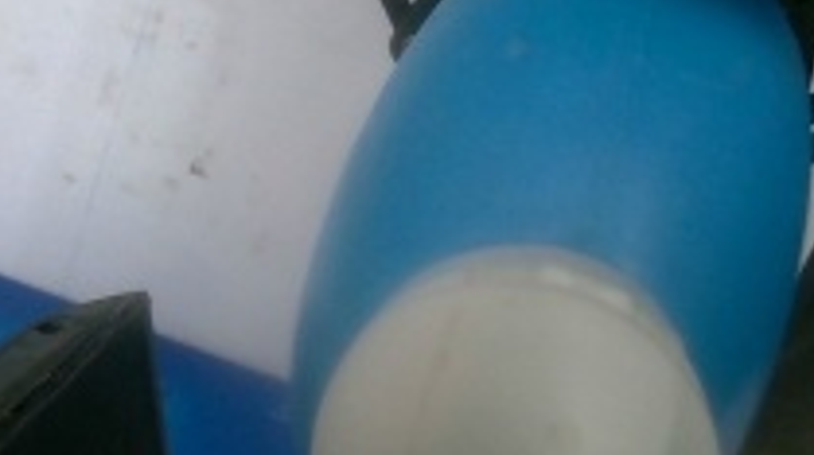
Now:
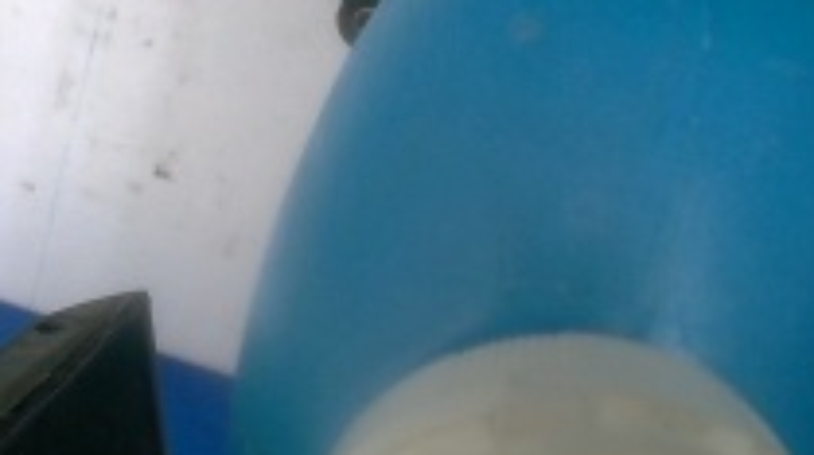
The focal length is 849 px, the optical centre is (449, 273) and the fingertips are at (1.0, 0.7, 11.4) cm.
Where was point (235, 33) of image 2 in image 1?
[276, 39]
